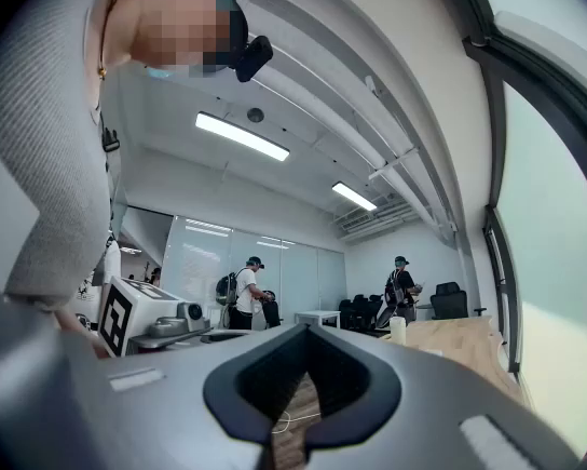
> Check: the surface at (316, 263) nearer than 8 m to camera?
[1] No
[2] Yes
[2] Yes
> Is the surface at (393, 169) out past 3 m from the camera?
[1] No
[2] Yes
[1] No
> From this vantage point, how far off is the surface at (217, 296)?
[1] 1.36 m
[2] 2.67 m
[3] 0.69 m
[4] 0.35 m
[2] 2.67 m
> What's the distance between the surface at (253, 228) and the surface at (192, 146)?
[1] 1.96 m
[2] 1.12 m
[1] 1.96 m
> What's the distance to the surface at (253, 228) from the camera position?
[1] 15.35 m
[2] 3.41 m
[3] 7.24 m
[2] 3.41 m
> Report the depth value at the surface at (276, 163).
[1] 3.03 m
[2] 2.15 m
[1] 3.03 m
